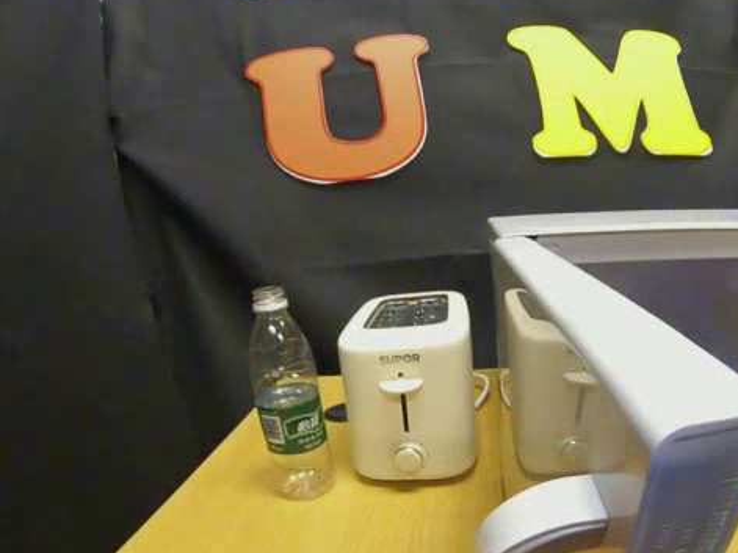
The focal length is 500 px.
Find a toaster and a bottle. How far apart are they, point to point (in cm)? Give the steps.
Toaster: pixel (401, 345), depth ≈ 41.3 cm
Bottle: pixel (282, 361), depth ≈ 41.3 cm
Difference across the image ≈ 10.0 cm
Depth difference = 41.3 − 41.3 = 0.0 cm
Straight-line distance = √(difference across the image² + depth difference²) = √(10.0² + 0.0²) = 10.0 cm
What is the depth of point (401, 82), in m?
0.698
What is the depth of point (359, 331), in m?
0.465
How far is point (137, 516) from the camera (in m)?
0.790
